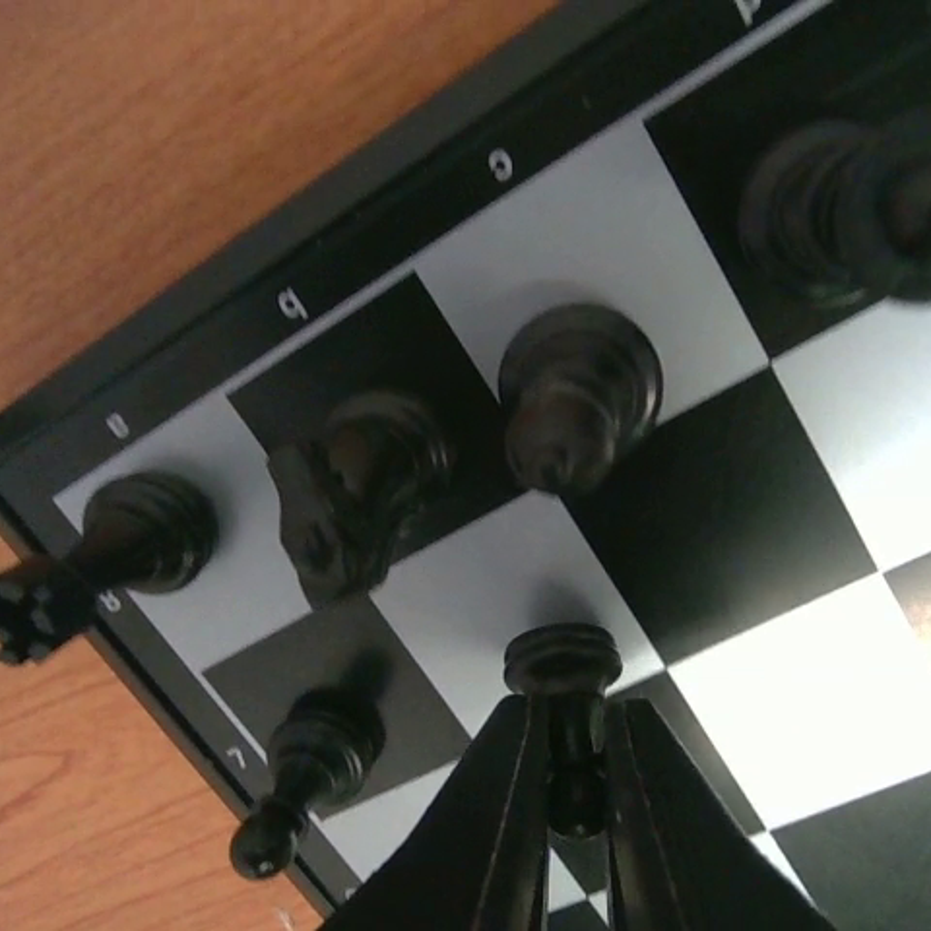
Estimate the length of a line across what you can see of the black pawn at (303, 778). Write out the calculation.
Actual span ≈ 2.6 cm
Endpoints: (235, 868), (357, 708)
Apparent span = √((357 - 235)² + (868 - 708)²) = 201 px
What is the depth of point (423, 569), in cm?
10.5
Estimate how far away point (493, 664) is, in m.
0.109
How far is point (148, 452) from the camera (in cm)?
10.4
